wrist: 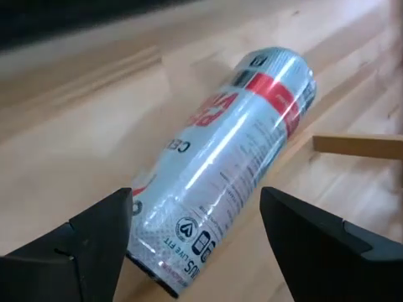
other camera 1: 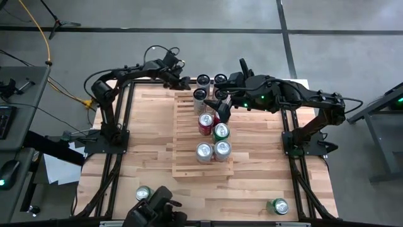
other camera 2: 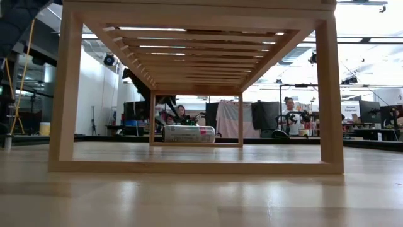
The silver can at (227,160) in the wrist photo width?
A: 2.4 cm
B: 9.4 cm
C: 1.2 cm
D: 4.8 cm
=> D: 4.8 cm
